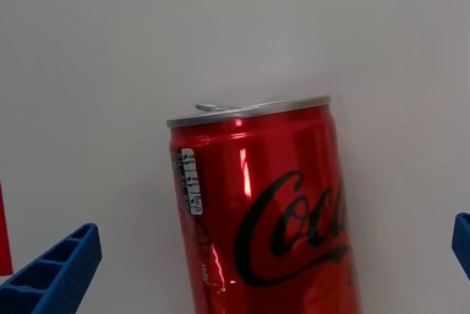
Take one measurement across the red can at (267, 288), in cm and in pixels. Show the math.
Physical span: about 4.7 cm
Edge pixels: (193, 299), (354, 276)
Apparent span = sqrt((354 - 193)^2 + (299 - 276)^2) = 163 px
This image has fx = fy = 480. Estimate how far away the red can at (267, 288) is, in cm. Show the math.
Depth = focal length * physical span / apparent span = 480 * 4.7 / 163 = 13.8 cm
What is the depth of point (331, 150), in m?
0.14
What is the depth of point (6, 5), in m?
0.18
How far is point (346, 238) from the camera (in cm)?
14.2
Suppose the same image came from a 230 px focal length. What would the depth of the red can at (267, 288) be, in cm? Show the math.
Depth = focal length * physical span / apparent span = 230 * 4.7 / 163 = 6.6 cm
